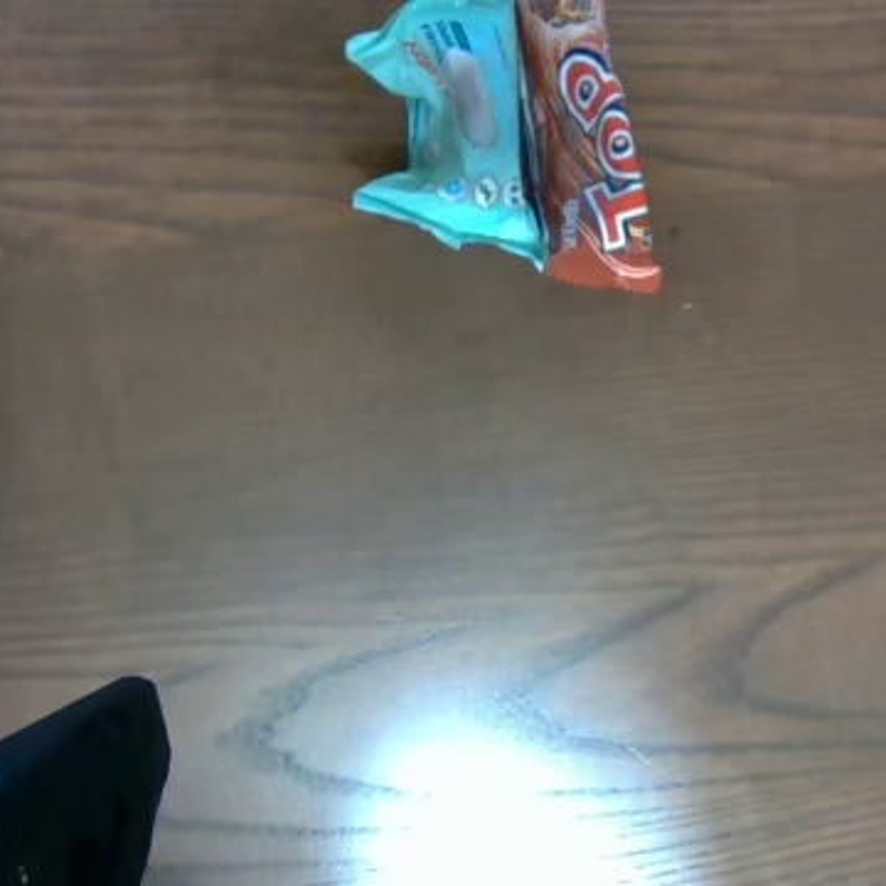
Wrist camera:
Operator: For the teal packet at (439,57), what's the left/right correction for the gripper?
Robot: 0.040 m to the left.
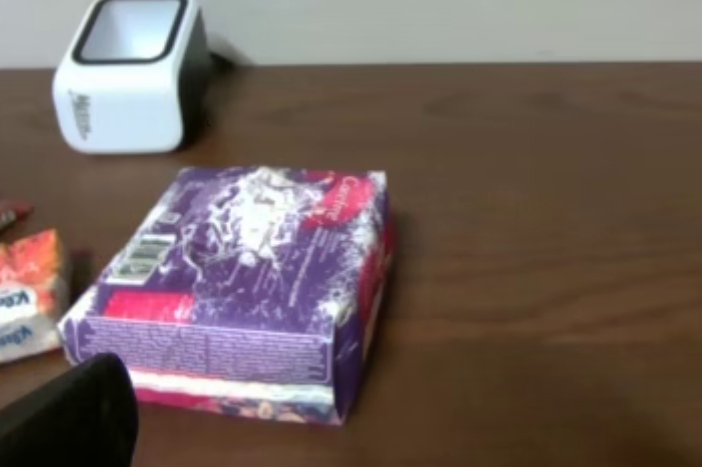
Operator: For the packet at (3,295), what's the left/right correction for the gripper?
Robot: 0.207 m to the left.
